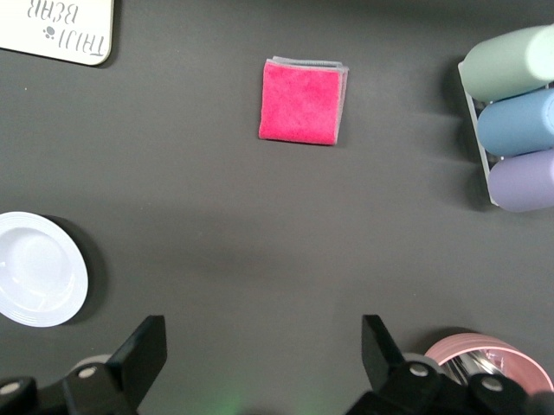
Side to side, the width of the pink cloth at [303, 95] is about 4.7 inches.
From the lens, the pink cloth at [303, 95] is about 19.7 inches away.
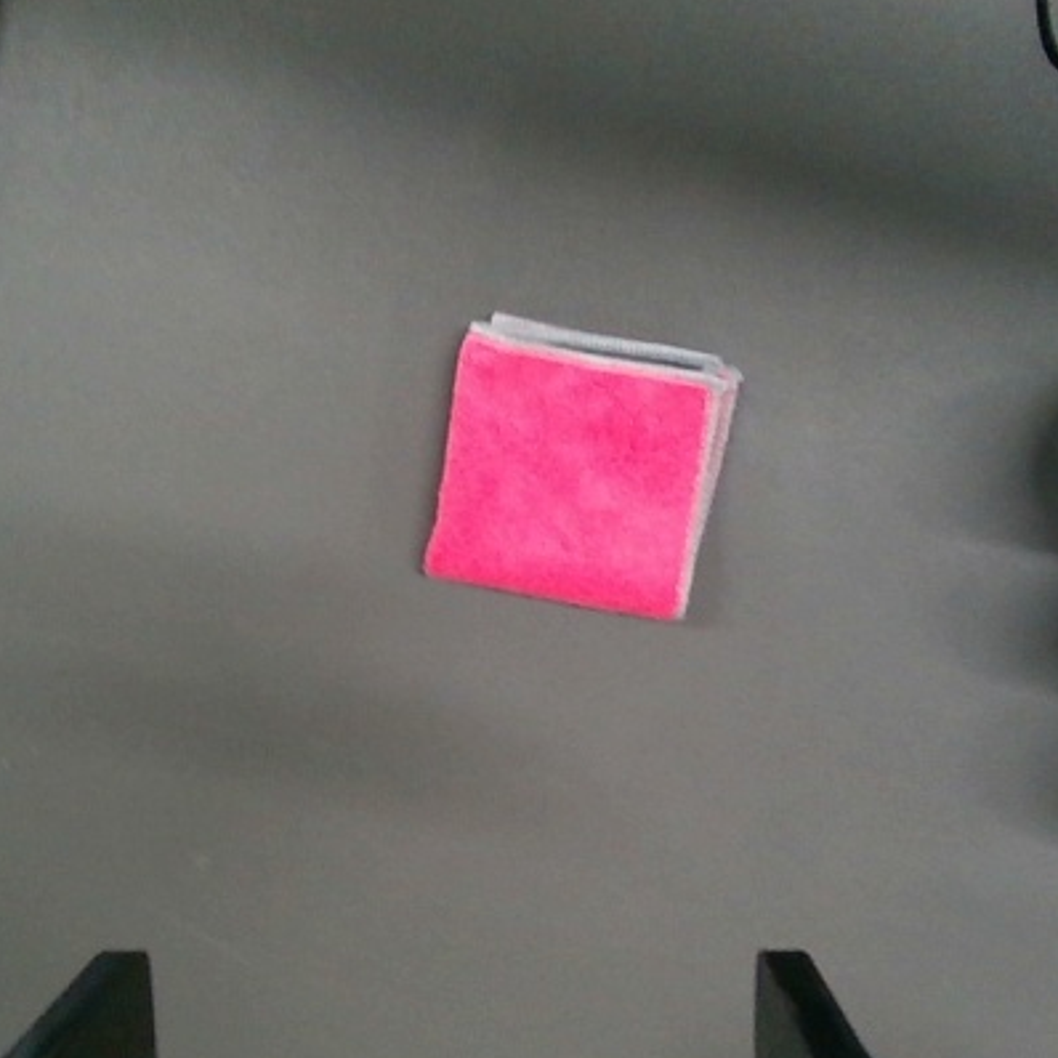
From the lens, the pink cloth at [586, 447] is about 18.1 inches away.
